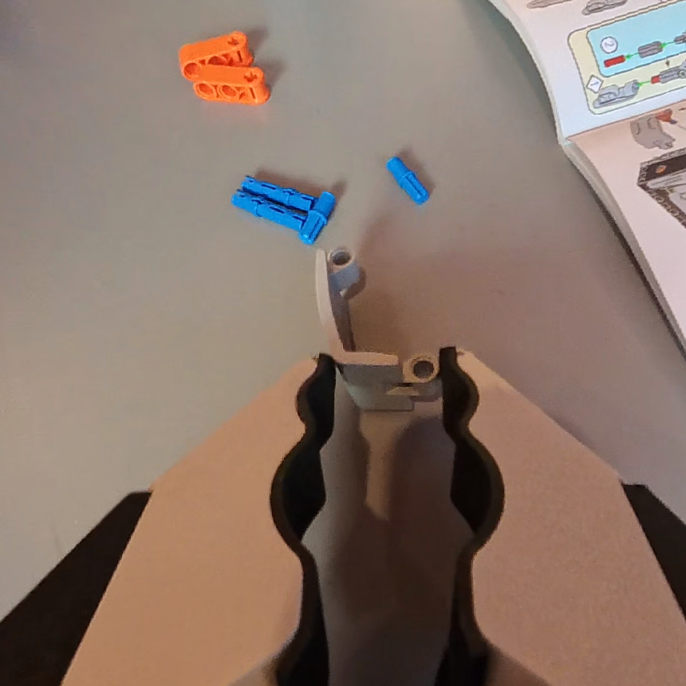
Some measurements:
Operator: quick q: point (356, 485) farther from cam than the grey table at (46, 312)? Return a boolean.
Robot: false
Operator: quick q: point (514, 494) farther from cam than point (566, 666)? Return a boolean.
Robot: true
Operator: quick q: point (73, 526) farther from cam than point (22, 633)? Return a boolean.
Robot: true
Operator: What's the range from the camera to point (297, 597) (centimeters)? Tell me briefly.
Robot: 7.5 centimetres or so.
